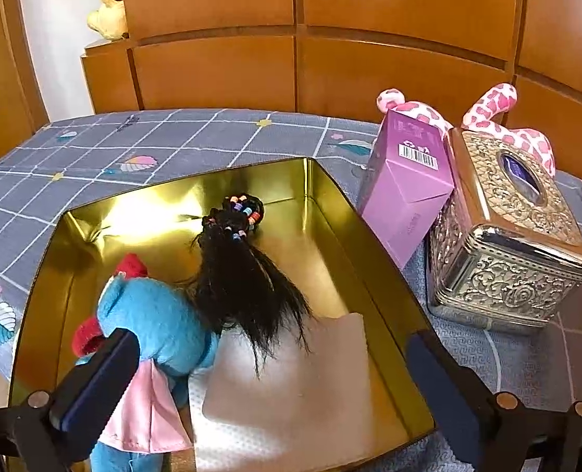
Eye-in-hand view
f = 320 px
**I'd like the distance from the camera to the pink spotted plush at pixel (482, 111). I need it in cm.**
Its depth is about 31.5 cm.

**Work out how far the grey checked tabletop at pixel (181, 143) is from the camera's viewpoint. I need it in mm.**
It's about 482 mm away.

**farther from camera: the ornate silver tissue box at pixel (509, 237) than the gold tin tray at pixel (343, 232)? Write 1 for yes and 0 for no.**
0

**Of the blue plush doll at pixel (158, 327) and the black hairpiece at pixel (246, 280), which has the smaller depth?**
That would be the blue plush doll.

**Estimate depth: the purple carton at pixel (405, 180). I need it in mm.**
The depth is 230 mm.

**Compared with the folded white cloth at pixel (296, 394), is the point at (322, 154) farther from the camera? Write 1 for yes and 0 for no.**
1

